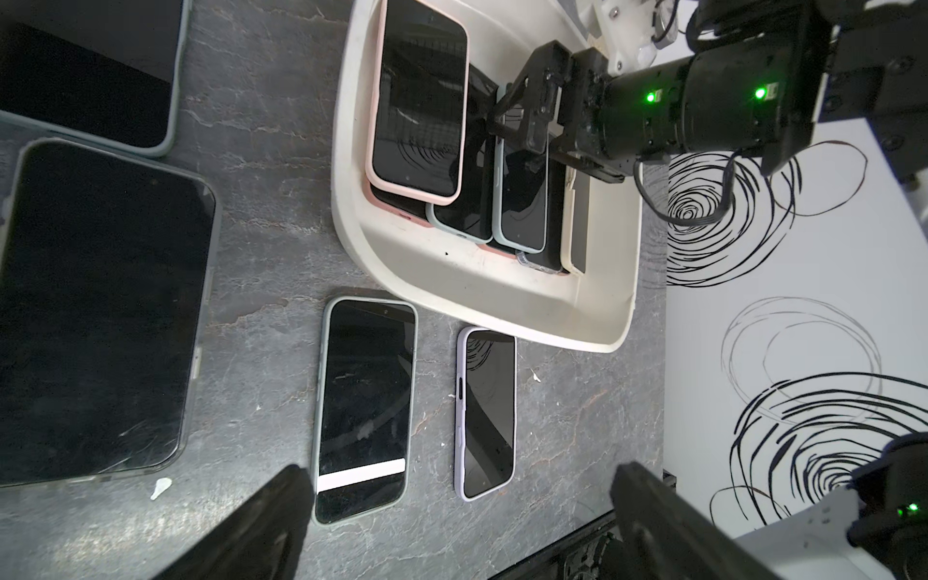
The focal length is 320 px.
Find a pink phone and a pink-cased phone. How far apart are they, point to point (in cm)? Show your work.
Pink phone: pixel (413, 162), depth ≈ 24.8 cm
Pink-cased phone: pixel (394, 188), depth ≈ 24.0 cm
Difference in the image plane ≈ 2.5 cm
Depth difference = 24.8 − 24.0 = 0.8 cm
Total distance = √(difference in the image plane² + depth difference²) = √(2.5² + 0.8²) = 2.6 cm
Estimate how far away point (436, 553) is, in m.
0.290
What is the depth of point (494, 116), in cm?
29.4
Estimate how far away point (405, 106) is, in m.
0.247
